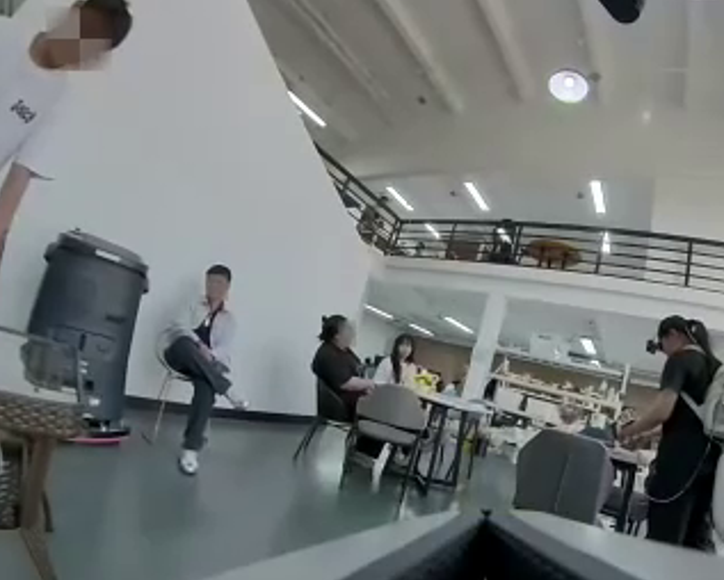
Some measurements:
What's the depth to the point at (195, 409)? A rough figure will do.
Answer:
Around 78 in
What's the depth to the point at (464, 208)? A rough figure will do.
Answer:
Around 340 in
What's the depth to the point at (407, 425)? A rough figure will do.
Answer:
Around 84 in
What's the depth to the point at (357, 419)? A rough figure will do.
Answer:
Around 91 in
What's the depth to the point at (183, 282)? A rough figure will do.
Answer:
Around 108 in
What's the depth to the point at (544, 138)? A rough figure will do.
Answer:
Around 211 in
